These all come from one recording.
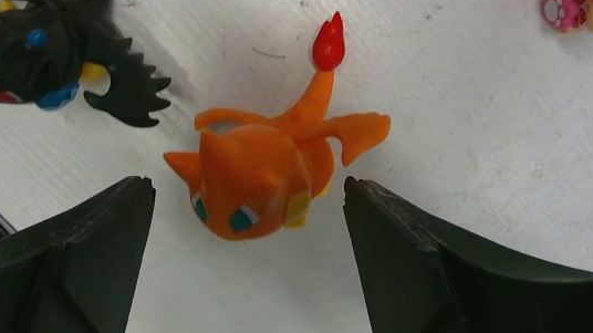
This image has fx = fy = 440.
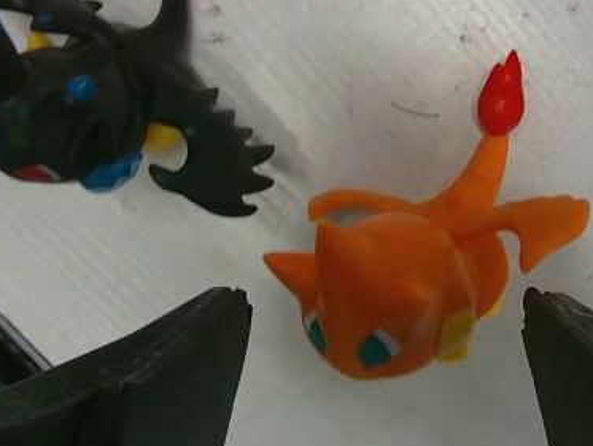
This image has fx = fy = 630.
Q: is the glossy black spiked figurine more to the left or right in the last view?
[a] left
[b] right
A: [a] left
